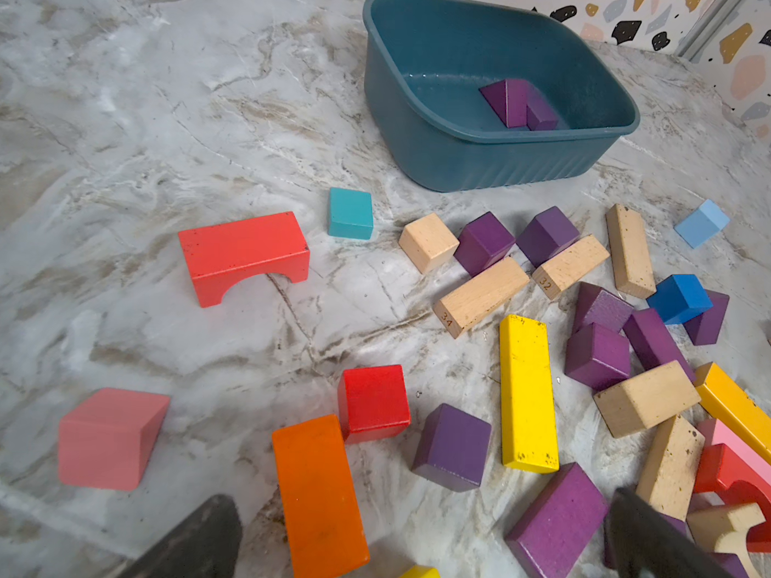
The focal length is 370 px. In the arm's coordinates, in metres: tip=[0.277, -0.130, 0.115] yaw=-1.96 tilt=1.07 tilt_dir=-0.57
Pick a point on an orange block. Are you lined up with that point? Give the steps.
Orange block: pixel (322, 515)
Going straight down, the gripper lands at: (360, 526)
Error right in the picture ≈ -0.020 m
Error up in the picture ≈ 0.001 m
Picture right, in the arm's axes = (cos(yaw), sin(yaw)) = (cos(-1.96), sin(-1.96)) = (-0.379, -0.925)
Picture up, in the arm's axes = (-sin(yaw), cos(yaw)) = (0.925, -0.379)
Move = error right × picture right + error up × picture up = -0.020 × (-0.379, -0.925) + 0.001 × (0.925, -0.379) = (0.009, 0.018) m
New position = tip + move = (0.277, -0.130) + (0.009, 0.018) = (0.286, -0.112) m
Distance to move = √(0.009² + 0.018²) = 0.02012 m
Lined up (within 0.02 m)? 0.02012 ≥ 0.02, so no
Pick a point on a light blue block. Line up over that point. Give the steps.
Light blue block: pixel (348, 202)
Going straight down, the gripper lands at: (360, 526)
Error right in the picture ≈ -0.028 m
Error up in the picture ≈ 0.171 m
Picture right, in the arm's axes = (cos(yaw), sin(yaw)) = (cos(-1.96), sin(-1.96)) = (-0.379, -0.925)
Picture up, in the arm's axes = (-sin(yaw), cos(yaw)) = (0.925, -0.379)
Move = error right × picture right + error up × picture up = -0.028 × (-0.379, -0.925) + 0.171 × (0.925, -0.379) = (0.169, -0.039) m
New position = tip + move = (0.277, -0.130) + (0.169, -0.039) = (0.446, -0.169) m
Distance to move = √(0.169² + (-0.039)²) = 0.173 m
Already lined up (within 0.02 m)? 0.173 ≥ 0.02, so no
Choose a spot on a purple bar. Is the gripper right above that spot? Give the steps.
Purple bar: pixel (549, 538)
Going straight down, the gripper lands at: (360, 526)
Error right in the picture ≈ 0.095 m
Error up in the picture ≈ -0.004 m
Picture right, in the arm's axes = (cos(yaw), sin(yaw)) = (cos(-1.96), sin(-1.96)) = (-0.379, -0.925)
Picture up, in the arm's axes = (-sin(yaw), cos(yaw)) = (0.925, -0.379)
Move = error right × picture right + error up × picture up = 0.095 × (-0.379, -0.925) + (-0.004) × (0.925, -0.379) = (-0.040, -0.086) m
New position = tip + move = (0.277, -0.130) + (-0.040, -0.086) = (0.237, -0.216) m
Distance to move = √((-0.040)² + (-0.086)²) = 0.095 m
Lined up (within 0.02 m)? 0.095 ≥ 0.02, so no
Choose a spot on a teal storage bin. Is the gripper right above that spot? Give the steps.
Teal storage bin: pixel (446, 46)
Going straight down, the gripper lands at: (360, 526)
Error right in the picture ≈ 0.042 m
Error up in the picture ≈ 0.370 m
Picture right, in the arm's axes = (cos(yaw), sin(yaw)) = (cos(-1.96), sin(-1.96)) = (-0.379, -0.925)
Picture up, in the arm's axes = (-sin(yaw), cos(yaw)) = (0.925, -0.379)
Move = error right × picture right + error up × picture up = 0.042 × (-0.379, -0.925) + 0.370 × (0.925, -0.379) = (0.326, -0.179) m
New position = tip + move = (0.277, -0.130) + (0.326, -0.179) = (0.603, -0.309) m
Distance to move = √(0.326² + (-0.179)²) = 0.372 m
Lined up (within 0.02 m)? 0.372 ≥ 0.02, so no
